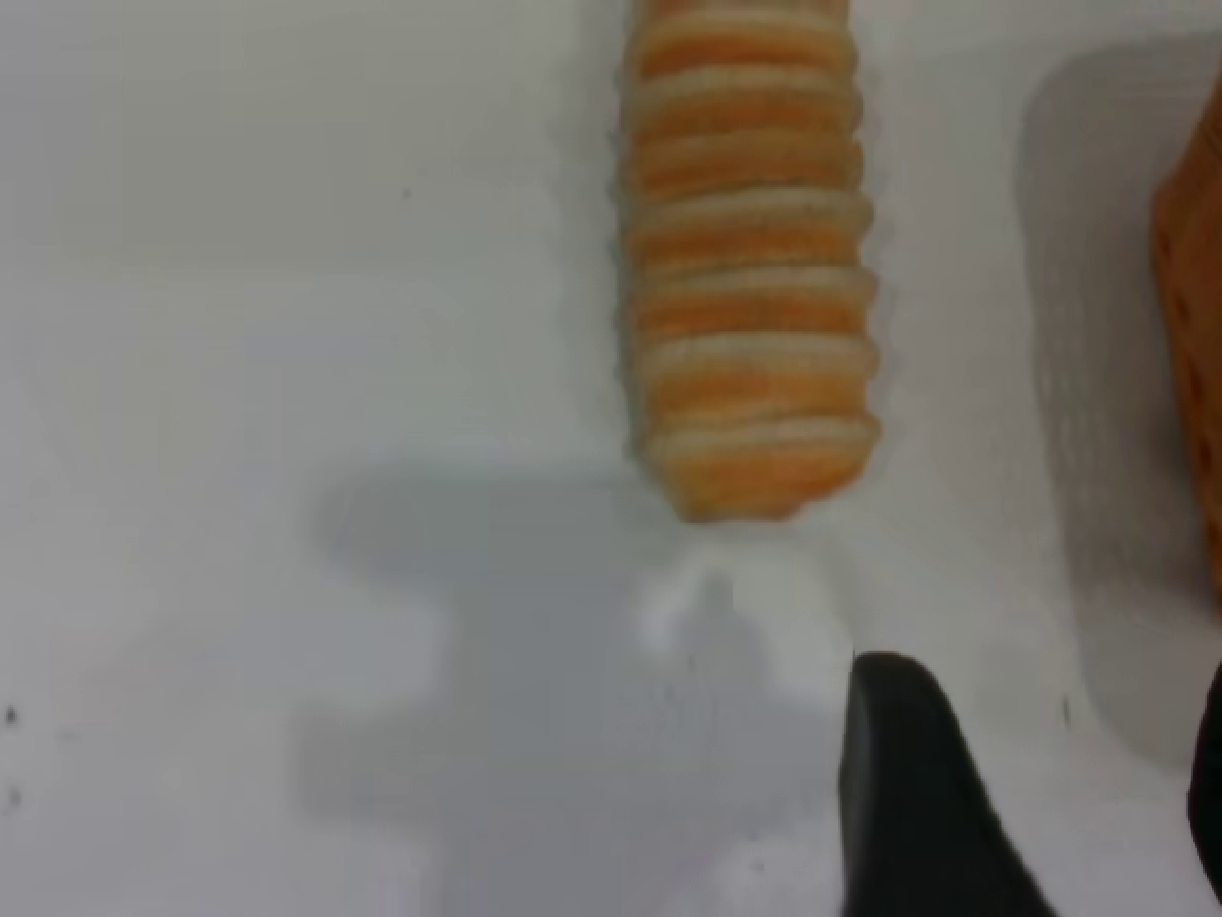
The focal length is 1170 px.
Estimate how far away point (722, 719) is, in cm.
31.1
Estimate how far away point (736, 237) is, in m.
0.288
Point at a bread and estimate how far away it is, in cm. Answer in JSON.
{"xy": [753, 358], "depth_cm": 28.4}
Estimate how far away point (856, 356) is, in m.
0.290
